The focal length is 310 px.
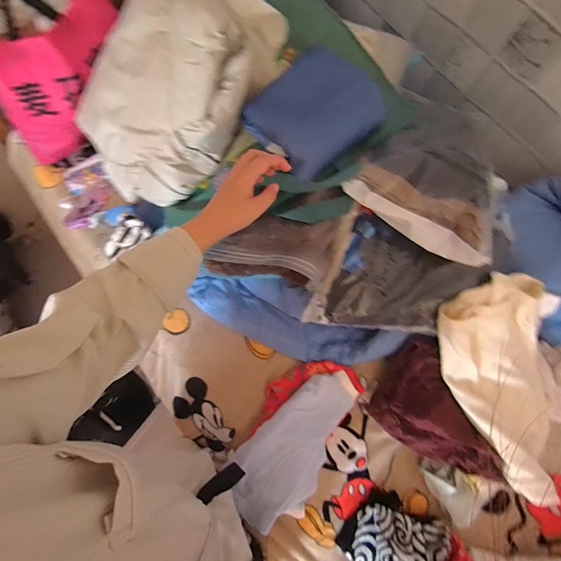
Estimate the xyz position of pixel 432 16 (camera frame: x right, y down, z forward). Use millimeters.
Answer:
(357, -619, 729)

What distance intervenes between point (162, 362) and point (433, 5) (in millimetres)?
1025

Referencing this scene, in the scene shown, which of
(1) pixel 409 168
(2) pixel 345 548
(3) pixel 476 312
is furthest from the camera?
(2) pixel 345 548

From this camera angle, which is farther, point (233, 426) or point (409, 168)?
point (233, 426)

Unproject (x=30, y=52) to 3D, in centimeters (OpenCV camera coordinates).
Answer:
(-43.2, -39.4, 53.9)

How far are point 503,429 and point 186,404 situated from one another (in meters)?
0.64

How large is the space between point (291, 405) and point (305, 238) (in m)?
0.34

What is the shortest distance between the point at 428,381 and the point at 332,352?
0.19 metres

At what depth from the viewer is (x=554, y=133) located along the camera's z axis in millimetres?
682

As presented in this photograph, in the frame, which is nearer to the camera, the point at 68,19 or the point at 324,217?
the point at 324,217

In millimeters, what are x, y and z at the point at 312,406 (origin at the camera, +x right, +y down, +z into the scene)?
(64, 251, 621)

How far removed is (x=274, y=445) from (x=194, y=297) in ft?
1.13

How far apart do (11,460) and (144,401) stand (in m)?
1.00

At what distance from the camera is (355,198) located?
49.2 centimetres

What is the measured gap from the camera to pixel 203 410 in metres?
0.67

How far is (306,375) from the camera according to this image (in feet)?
2.12

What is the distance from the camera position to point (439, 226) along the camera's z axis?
1.616 feet

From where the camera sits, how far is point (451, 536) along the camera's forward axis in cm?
57.0

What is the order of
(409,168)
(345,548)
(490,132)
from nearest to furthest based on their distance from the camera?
(409,168)
(345,548)
(490,132)

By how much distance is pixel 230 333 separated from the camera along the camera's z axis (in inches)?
27.14

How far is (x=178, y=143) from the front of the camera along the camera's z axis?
47.5 cm

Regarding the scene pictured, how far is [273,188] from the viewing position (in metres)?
0.40

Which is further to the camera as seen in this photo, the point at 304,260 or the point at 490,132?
the point at 490,132
